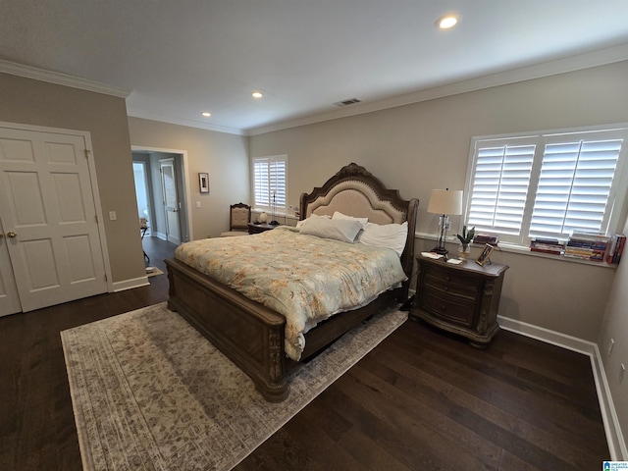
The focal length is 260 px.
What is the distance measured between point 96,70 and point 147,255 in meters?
3.74

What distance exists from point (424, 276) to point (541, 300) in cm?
118

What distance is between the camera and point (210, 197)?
5.69m

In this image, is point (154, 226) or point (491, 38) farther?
point (154, 226)

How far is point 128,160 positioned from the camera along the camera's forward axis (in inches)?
144

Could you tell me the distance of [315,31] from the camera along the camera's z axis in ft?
6.77

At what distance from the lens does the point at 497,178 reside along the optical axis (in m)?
2.92

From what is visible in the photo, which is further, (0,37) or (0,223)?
(0,223)

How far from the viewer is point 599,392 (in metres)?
2.05

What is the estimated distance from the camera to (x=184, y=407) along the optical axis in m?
1.86

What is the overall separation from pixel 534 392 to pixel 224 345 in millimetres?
2630

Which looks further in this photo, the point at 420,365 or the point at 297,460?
the point at 420,365

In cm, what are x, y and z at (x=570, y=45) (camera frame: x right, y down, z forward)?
(220, -163, 221)

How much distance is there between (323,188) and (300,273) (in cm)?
244

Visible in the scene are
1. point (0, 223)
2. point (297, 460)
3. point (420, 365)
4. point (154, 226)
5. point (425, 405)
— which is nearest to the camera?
point (297, 460)

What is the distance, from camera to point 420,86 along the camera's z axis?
3.17 metres

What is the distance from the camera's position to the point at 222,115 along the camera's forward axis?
4.62m

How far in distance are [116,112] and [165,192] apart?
3350 millimetres

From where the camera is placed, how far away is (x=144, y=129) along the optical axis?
4.58 m

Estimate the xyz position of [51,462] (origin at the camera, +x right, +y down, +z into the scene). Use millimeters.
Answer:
(-1518, 1314, 1488)

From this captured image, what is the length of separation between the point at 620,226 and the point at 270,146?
5.28 meters

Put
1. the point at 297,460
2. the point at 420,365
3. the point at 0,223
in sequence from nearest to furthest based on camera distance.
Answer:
1. the point at 297,460
2. the point at 420,365
3. the point at 0,223

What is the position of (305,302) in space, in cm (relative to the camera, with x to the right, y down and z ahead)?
(-6, 52, 198)
